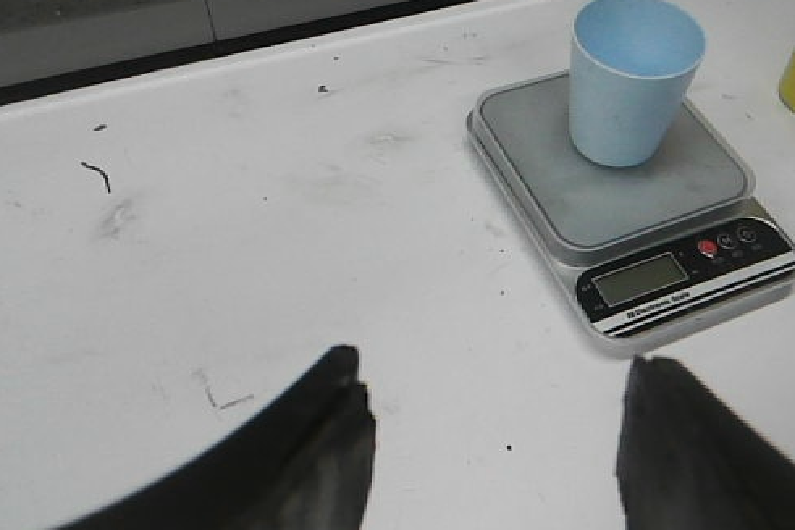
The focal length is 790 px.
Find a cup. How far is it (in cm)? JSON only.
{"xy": [635, 57], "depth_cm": 47.9}
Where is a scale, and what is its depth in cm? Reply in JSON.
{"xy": [661, 248], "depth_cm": 47.2}
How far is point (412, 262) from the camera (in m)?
0.478
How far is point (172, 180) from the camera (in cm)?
50.4
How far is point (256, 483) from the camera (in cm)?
7.9
